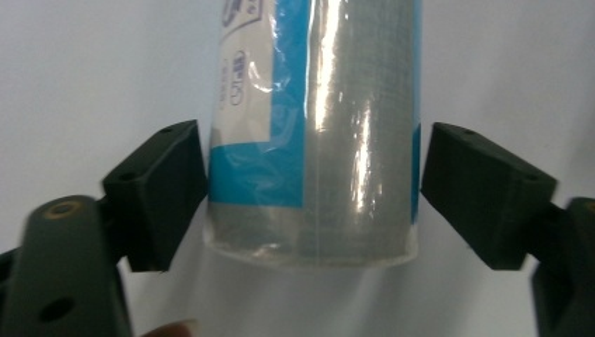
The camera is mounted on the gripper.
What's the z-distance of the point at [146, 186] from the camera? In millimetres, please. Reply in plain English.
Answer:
The point at [146, 186] lies at roughly 66 millimetres from the camera.
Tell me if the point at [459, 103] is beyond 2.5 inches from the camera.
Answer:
Yes
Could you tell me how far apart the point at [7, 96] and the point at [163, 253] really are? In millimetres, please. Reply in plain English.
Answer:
The distance of the point at [7, 96] from the point at [163, 253] is about 91 millimetres.
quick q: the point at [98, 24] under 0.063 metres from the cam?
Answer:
No
